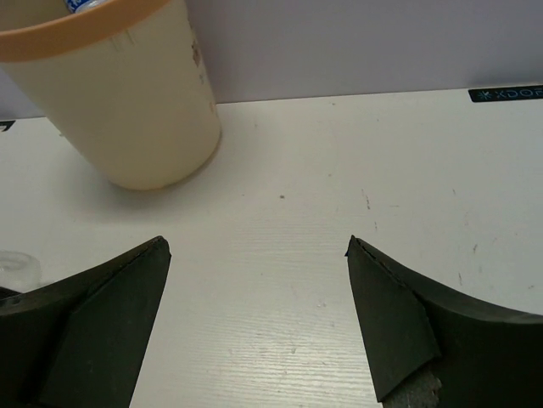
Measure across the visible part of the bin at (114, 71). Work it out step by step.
Physical size ≈ 21.8 cm
Edges: (27, 94), (212, 94)
Size in the image = 212 - 27 = 185 px
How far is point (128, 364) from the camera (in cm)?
10.9
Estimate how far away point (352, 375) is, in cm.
30.6
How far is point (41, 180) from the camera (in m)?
0.560
